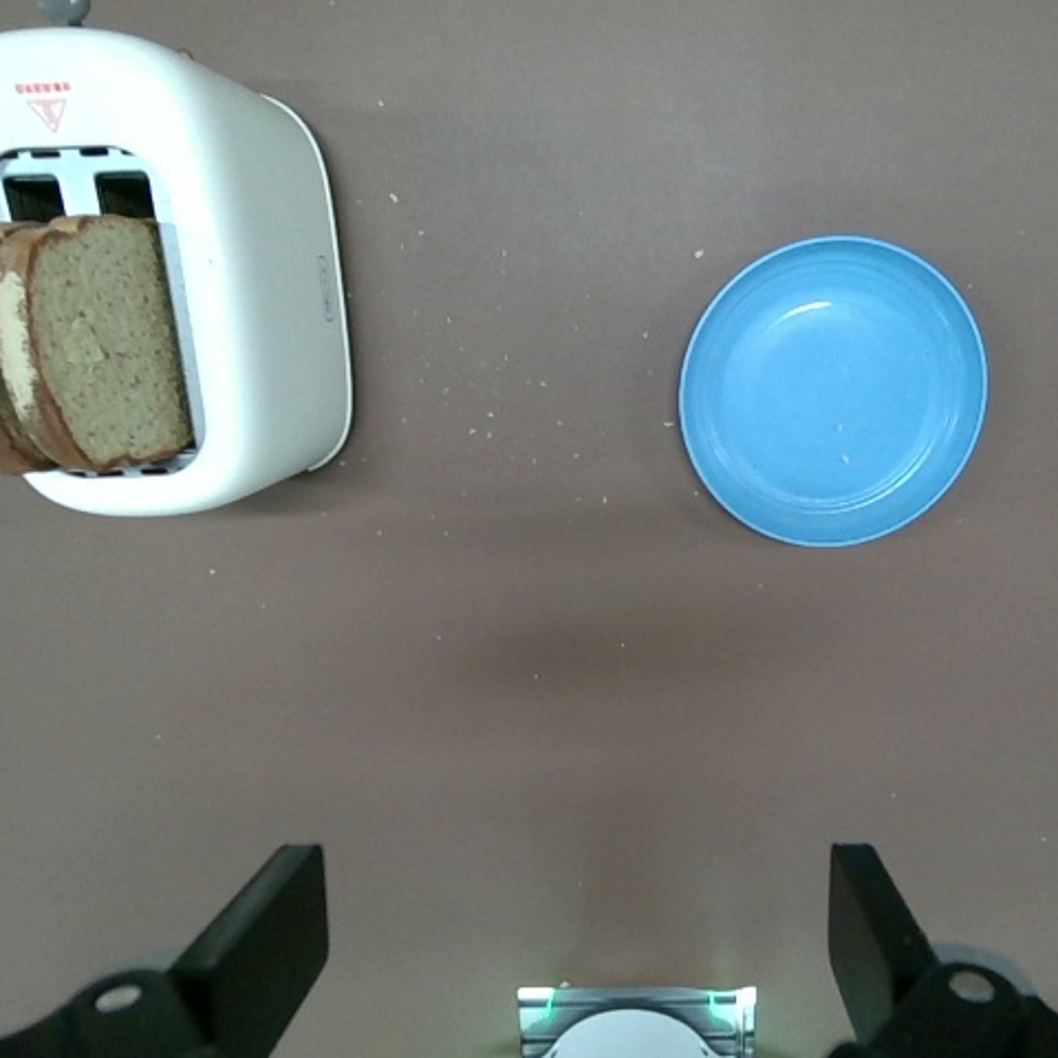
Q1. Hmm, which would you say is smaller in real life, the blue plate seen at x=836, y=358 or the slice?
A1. The slice.

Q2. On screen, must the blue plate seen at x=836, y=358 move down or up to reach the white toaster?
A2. Up.

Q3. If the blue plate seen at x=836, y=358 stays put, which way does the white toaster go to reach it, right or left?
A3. Right.

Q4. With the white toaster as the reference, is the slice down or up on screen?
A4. Down.

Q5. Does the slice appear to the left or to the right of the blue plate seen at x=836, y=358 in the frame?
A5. Left.

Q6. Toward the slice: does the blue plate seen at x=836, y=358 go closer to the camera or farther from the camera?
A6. Closer.

